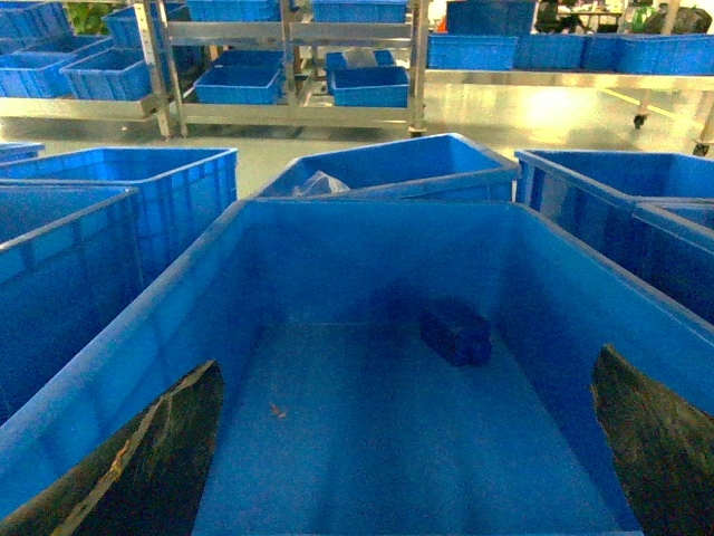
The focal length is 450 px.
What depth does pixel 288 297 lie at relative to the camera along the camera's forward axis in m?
0.548

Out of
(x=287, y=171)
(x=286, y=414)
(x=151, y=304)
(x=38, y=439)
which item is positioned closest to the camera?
(x=38, y=439)

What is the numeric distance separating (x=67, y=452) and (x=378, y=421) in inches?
10.80

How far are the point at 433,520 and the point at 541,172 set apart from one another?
66.6cm

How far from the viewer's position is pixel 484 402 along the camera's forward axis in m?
0.428

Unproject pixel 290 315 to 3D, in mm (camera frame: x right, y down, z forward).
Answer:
(-92, 45, 555)

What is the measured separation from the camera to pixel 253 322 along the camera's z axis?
50.2 centimetres

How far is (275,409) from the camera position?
421 millimetres

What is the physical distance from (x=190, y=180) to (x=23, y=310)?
1.383 ft

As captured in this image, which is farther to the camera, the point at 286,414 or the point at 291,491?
the point at 286,414

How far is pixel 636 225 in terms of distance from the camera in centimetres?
50.5

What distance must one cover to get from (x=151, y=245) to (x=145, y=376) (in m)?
0.427

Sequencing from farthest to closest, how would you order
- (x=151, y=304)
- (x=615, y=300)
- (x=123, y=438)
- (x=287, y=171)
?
(x=287, y=171) > (x=615, y=300) > (x=151, y=304) > (x=123, y=438)

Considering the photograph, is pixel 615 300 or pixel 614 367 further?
pixel 615 300

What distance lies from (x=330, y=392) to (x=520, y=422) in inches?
7.04

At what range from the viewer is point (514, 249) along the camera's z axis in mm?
491

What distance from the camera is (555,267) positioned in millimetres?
401

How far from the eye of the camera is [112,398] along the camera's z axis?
20.9 cm

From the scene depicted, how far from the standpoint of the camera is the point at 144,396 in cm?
24.1

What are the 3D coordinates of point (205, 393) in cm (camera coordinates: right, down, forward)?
(-3.3, 2.4, 9.3)

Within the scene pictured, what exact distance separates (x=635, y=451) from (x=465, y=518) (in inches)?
10.74

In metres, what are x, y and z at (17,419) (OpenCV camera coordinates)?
(-0.128, 0.052, 0.165)
